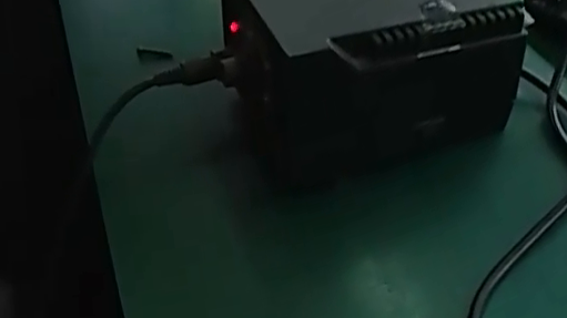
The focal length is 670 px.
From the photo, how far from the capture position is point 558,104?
1.282 feet

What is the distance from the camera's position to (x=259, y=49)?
347mm

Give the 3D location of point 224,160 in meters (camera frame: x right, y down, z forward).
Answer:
(-0.037, 0.001, 0.422)

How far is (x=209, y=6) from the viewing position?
0.624 metres

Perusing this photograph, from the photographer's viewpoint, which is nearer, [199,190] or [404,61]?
[404,61]

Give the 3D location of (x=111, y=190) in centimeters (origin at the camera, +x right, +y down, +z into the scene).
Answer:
(-10.6, 1.9, 42.3)

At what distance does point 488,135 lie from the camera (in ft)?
1.266

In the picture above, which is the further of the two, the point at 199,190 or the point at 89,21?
the point at 89,21

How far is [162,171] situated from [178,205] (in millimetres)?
28

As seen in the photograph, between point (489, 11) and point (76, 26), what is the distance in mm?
736

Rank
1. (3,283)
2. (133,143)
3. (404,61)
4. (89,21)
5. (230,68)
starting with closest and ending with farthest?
(404,61)
(230,68)
(133,143)
(3,283)
(89,21)

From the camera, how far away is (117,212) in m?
0.431

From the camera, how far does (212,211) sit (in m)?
0.446

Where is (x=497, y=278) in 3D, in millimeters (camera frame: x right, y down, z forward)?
(102, 57, 313)

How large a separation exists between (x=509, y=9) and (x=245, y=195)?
0.652 ft

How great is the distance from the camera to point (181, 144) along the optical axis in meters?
0.415

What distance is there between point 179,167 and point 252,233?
6.8 centimetres

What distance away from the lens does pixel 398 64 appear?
1.060 feet

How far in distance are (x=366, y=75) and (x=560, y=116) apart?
0.142m

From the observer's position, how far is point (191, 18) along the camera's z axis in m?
0.682

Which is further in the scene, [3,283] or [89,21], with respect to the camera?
[89,21]

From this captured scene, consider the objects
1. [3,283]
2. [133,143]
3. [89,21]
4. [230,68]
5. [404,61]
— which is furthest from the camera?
[89,21]

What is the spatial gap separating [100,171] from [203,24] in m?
0.303
